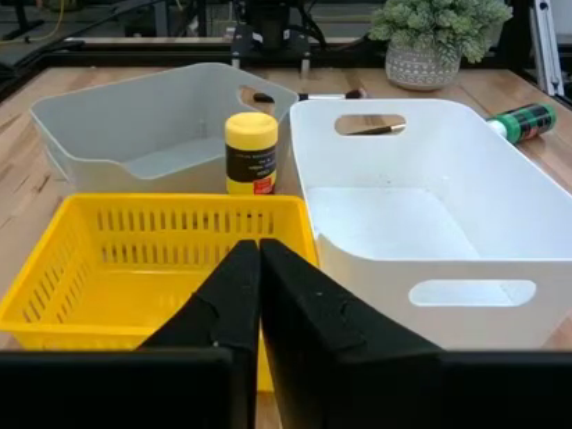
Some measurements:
Relative to the end effector, the white bin at 461,242 falls on the right.
The fingertips would draw even with the yellow bottle after a forward move of 18.1 cm.
The white bin at 461,242 lies ahead of the gripper tips, along the gripper axis, by 19.9 cm.
